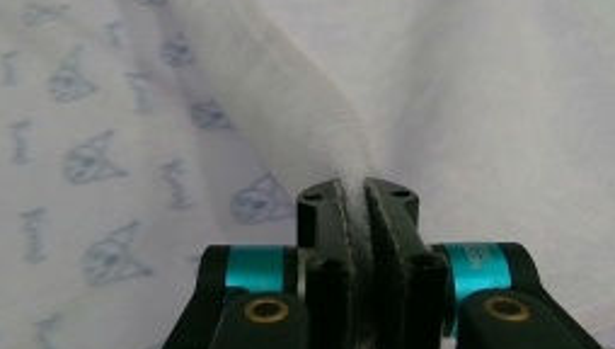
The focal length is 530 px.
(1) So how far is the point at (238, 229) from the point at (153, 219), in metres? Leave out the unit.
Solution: 0.034
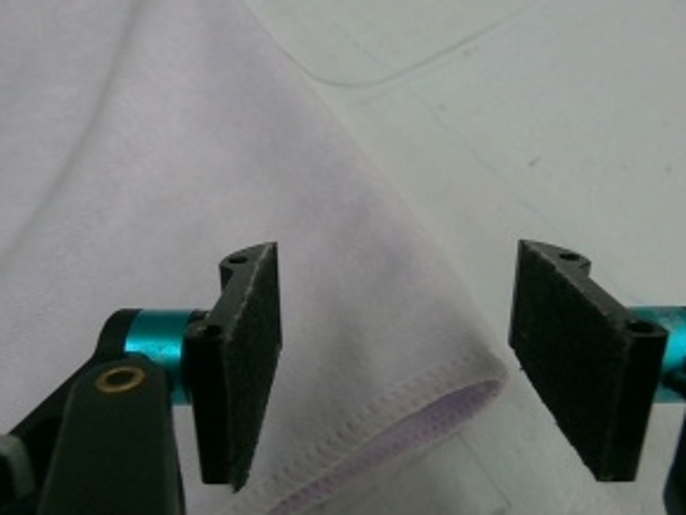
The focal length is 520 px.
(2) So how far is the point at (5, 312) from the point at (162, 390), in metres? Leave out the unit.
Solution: 0.117
